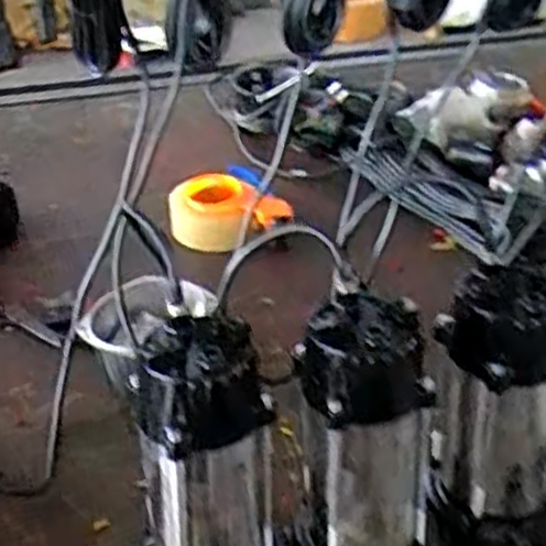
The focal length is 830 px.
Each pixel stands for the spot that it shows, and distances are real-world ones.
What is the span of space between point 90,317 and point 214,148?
2.256ft

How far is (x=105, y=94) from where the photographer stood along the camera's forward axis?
149.4cm

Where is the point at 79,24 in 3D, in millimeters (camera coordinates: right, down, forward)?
(-203, -260, 836)

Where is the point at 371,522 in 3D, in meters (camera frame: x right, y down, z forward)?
(0.076, 0.194, 0.686)

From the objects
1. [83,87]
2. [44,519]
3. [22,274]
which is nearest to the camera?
[44,519]

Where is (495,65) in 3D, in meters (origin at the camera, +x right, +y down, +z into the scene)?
(0.363, -0.339, 1.344)

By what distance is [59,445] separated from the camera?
33.22 inches

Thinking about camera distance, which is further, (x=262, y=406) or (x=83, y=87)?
(x=83, y=87)

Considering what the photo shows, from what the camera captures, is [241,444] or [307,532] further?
[307,532]

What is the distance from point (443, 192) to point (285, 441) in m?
0.472

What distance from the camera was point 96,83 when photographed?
1470mm

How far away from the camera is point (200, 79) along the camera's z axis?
1.483m

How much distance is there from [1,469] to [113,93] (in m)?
0.850

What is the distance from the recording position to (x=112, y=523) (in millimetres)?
774

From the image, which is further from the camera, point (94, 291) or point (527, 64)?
point (527, 64)

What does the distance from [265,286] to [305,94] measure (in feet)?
1.425

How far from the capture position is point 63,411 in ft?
2.871

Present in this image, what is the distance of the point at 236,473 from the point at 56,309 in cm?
44.8

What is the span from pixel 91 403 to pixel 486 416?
0.403 metres

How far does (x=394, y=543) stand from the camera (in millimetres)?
696

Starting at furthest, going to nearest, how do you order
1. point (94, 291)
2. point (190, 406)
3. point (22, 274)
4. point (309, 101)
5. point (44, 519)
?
point (309, 101) > point (22, 274) > point (94, 291) > point (44, 519) > point (190, 406)

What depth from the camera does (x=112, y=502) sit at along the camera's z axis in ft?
2.555

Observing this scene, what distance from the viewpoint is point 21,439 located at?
0.850m
